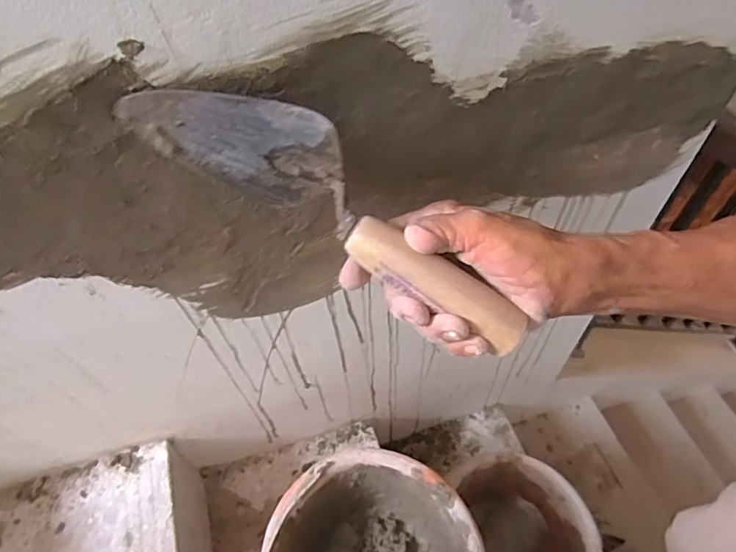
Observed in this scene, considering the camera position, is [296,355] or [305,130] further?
[296,355]

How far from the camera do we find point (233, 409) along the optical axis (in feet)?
2.191

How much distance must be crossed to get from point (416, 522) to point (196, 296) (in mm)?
463

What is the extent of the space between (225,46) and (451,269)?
188 millimetres

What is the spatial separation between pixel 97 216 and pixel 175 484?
0.433 meters

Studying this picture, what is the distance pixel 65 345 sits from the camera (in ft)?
1.515

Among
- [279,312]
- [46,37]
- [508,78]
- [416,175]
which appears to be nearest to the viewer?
[46,37]

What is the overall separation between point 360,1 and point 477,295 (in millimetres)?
189

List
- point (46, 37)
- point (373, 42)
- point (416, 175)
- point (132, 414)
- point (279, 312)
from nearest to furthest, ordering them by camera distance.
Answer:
1. point (46, 37)
2. point (373, 42)
3. point (416, 175)
4. point (279, 312)
5. point (132, 414)

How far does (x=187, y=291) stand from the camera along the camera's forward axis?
0.455 metres

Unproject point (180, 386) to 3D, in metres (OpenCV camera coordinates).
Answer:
(-0.217, 0.127, 0.576)

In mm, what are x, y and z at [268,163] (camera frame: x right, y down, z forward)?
(-64, -71, 319)

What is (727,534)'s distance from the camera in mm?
537

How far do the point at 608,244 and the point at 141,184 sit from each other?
31.4cm

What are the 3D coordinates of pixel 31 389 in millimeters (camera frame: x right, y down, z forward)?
(-336, 113, 492)

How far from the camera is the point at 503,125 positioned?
0.424 metres

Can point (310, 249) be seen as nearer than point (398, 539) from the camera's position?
Yes

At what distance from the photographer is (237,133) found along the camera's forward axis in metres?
0.303

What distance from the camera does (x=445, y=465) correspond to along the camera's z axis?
38.15 inches

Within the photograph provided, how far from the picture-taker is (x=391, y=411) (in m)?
0.837

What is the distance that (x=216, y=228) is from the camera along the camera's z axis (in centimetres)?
40.8

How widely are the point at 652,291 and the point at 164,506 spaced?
58.3 cm

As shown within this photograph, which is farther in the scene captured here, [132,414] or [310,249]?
[132,414]
